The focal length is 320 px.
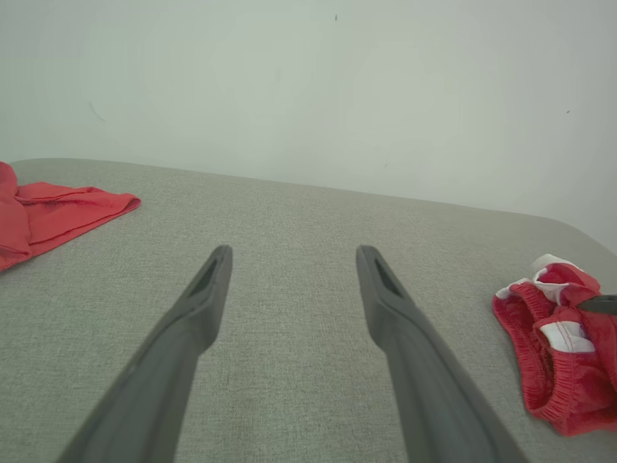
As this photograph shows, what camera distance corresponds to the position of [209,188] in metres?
0.406

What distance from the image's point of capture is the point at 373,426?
21.4 cm

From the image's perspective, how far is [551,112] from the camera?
2.216 feet

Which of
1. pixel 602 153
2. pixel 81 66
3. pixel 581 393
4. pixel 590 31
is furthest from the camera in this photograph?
pixel 602 153

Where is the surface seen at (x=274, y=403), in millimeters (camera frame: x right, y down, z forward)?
(-22, 113, 206)

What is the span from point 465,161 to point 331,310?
1.922 ft

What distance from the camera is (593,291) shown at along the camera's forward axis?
0.265m

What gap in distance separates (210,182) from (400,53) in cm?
41.0

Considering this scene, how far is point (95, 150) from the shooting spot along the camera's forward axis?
0.550 m

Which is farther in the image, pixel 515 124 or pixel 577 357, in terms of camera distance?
pixel 515 124

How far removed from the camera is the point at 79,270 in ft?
0.808

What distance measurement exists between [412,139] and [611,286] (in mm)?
399

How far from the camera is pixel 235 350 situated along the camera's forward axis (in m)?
0.225

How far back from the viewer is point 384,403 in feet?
0.744

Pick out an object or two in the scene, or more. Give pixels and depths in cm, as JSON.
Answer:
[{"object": "garment", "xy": [580, 360], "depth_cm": 24.6}]

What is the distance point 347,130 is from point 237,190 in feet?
0.983

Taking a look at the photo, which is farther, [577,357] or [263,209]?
[263,209]

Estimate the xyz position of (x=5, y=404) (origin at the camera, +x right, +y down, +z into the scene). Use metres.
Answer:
(-0.176, 0.102, 0.165)
